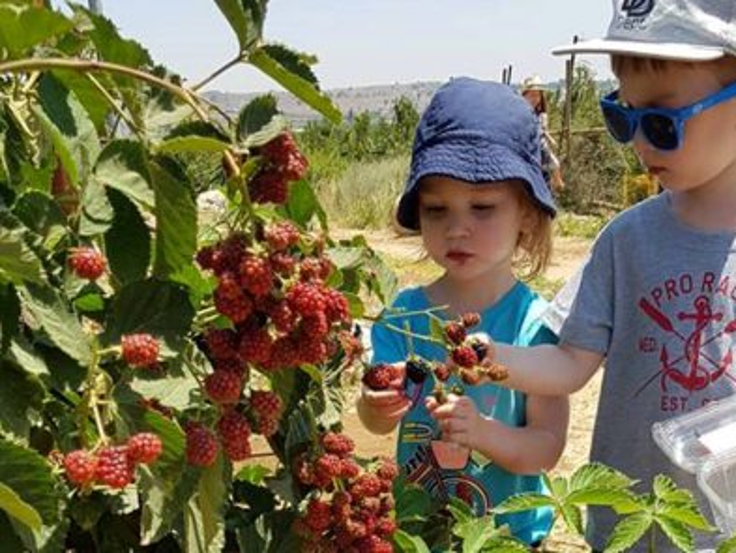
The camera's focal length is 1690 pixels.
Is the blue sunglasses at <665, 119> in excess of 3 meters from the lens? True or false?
false
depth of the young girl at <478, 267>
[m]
Looks like 1.699 meters.
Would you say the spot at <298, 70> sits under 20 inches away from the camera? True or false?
false
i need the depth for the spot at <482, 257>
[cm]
Approximately 168.8 centimeters.
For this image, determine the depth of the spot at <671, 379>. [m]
1.596 meters or so.
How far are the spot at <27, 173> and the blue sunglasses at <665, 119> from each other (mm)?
Around 631 millimeters, point to point.
